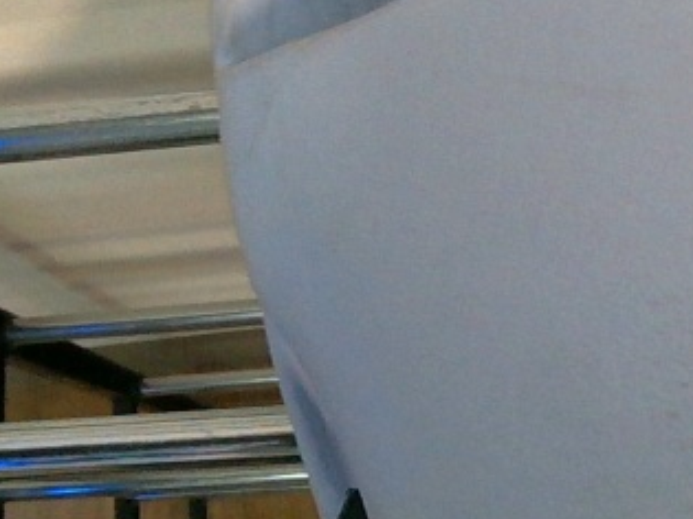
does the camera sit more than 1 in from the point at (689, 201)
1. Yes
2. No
1

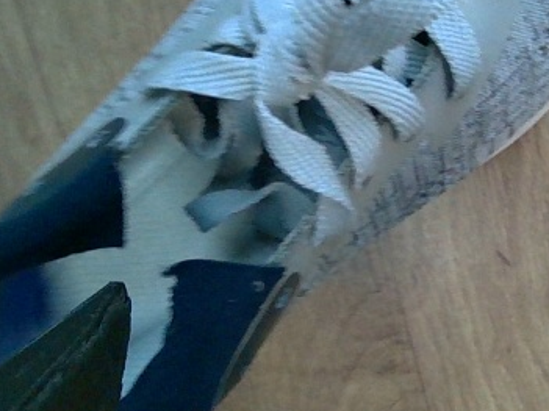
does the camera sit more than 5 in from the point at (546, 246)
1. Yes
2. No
1

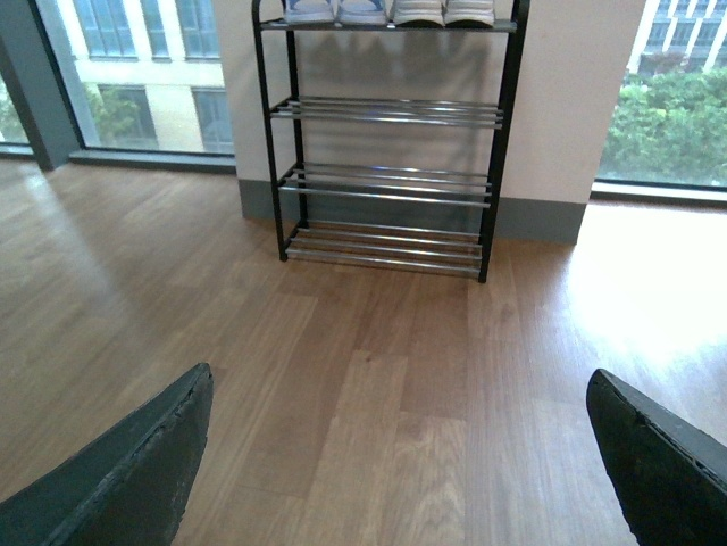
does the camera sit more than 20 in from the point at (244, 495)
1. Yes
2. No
1

